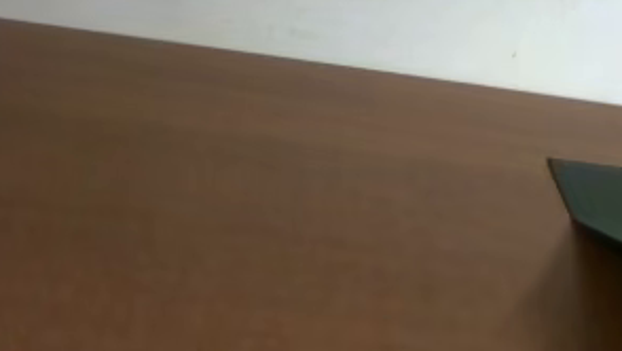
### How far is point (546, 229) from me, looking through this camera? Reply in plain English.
Close to 439 millimetres.

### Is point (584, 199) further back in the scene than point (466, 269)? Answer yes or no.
yes

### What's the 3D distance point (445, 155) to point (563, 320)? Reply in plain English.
Close to 175 millimetres.

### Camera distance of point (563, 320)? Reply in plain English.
Looks like 365 millimetres.

